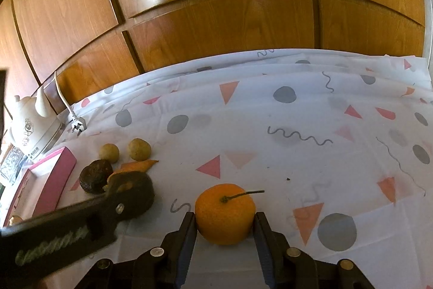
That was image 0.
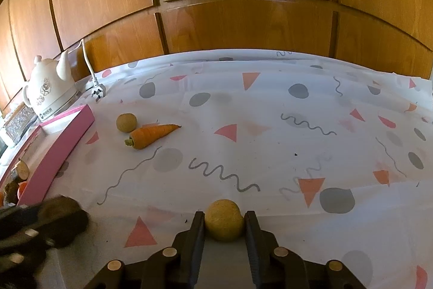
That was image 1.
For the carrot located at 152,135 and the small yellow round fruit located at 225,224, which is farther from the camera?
The carrot

